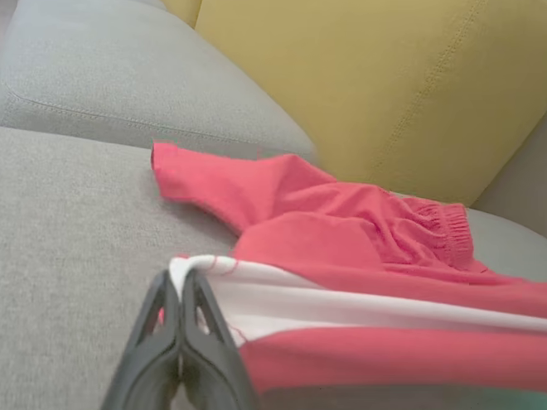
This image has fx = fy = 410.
depth reading for the spot at pixel (494, 71) ... 72 centimetres.
viewer distance to the spot at pixel (299, 219) ... 28 centimetres.
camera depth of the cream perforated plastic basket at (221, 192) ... Not found.
